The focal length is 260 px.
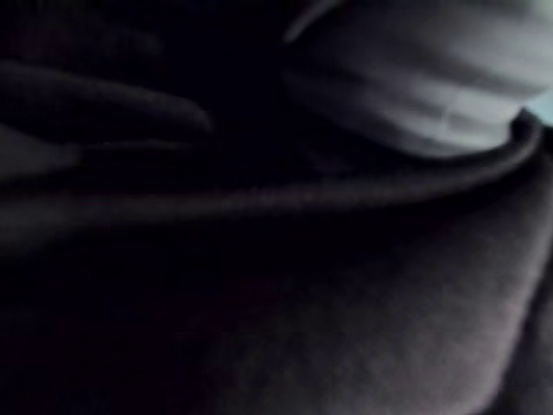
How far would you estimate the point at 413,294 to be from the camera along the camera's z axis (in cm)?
4.3

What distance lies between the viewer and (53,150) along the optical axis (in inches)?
2.39

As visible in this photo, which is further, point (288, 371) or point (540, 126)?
point (540, 126)

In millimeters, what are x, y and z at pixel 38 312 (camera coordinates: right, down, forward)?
(-41, 16, 43)

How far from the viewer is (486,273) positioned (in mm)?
48

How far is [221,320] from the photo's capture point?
0.041m

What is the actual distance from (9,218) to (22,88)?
38 millimetres

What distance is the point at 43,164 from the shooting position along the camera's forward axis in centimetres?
6.1

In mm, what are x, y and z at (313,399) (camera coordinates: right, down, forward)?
(4, 25, 35)

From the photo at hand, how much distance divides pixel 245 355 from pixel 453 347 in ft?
0.123

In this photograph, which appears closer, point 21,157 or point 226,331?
point 226,331

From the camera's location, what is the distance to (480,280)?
0.047 metres

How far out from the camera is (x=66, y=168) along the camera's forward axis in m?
0.061

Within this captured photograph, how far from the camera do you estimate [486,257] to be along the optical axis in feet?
0.158

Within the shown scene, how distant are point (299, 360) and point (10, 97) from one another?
0.092m

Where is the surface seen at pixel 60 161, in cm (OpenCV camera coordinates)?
(-5.2, -1.3, 6.1)

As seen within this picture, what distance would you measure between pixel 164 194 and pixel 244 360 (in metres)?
0.038

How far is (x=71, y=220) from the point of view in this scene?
53 mm

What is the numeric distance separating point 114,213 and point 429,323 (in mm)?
60

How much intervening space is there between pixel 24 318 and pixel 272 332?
4.1 cm
